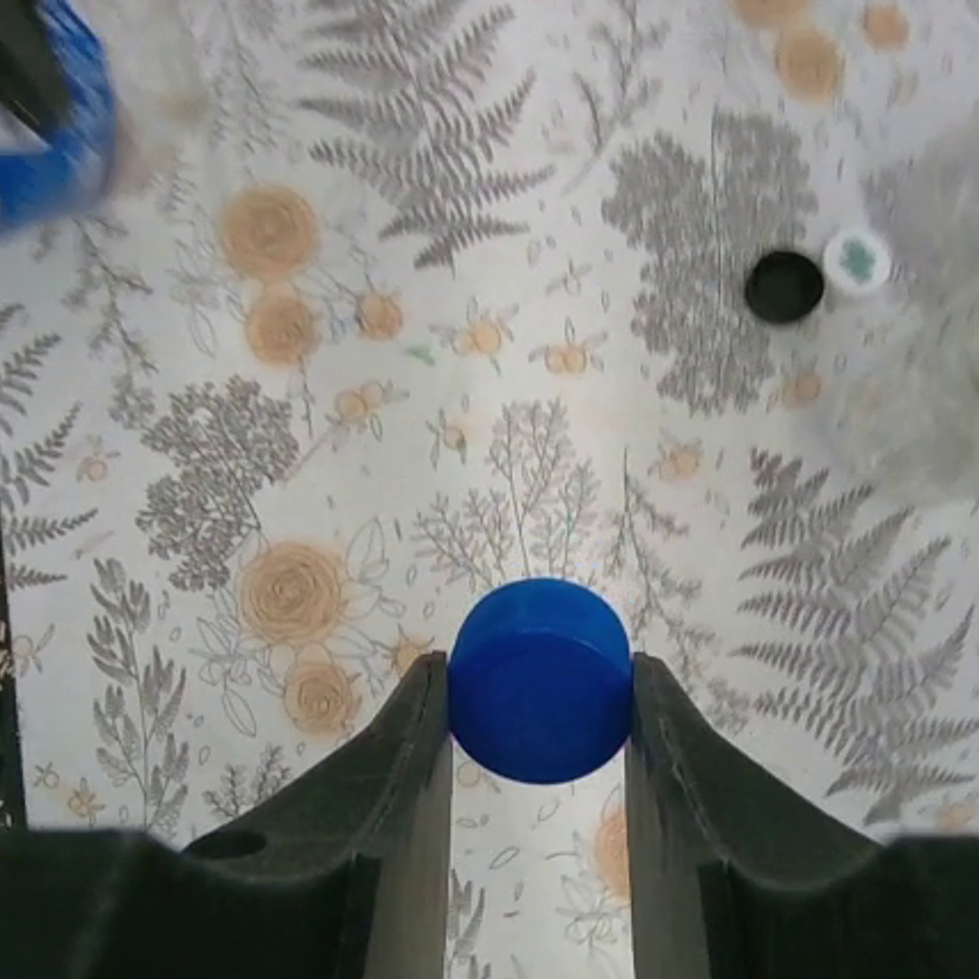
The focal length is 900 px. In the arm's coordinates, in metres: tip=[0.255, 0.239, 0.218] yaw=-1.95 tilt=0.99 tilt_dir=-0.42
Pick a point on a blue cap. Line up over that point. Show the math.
Blue cap: pixel (540, 680)
Spot straight below the gripper: (548, 674)
Error right in the image ≈ -0.002 m
Error up in the image ≈ -0.001 m
Image right, in the arm's axes = (cos(yaw), sin(yaw)) = (cos(-1.95), sin(-1.95)) = (-0.370, -0.929)
Image up, in the arm's axes = (-sin(yaw), cos(yaw)) = (0.929, -0.370)
Move = error right × image right + error up × image up = -0.002 × (-0.370, -0.929) + (-0.001) × (0.929, -0.370) = (0.000, 0.002) m
Goal = tip + move = (0.255, 0.239) + (0.000, 0.002) = (0.255, 0.241) m
Distance to move = √(0.000² + 0.002²) = 0.002 m
Lined up to begin with (within 0.02 m)? 0.002 < 0.02, so yes
